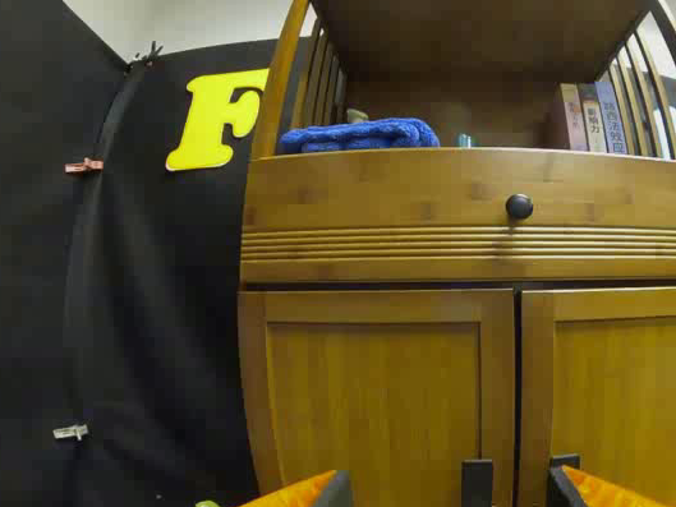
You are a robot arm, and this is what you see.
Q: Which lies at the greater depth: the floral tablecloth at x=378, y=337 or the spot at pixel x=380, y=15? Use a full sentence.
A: I don't see the floral tablecloth anywhere in the frame.
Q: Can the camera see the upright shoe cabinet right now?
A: Yes
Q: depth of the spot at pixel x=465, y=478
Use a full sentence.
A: The photo places the spot at pixel x=465, y=478 at a depth of 32.2 cm.
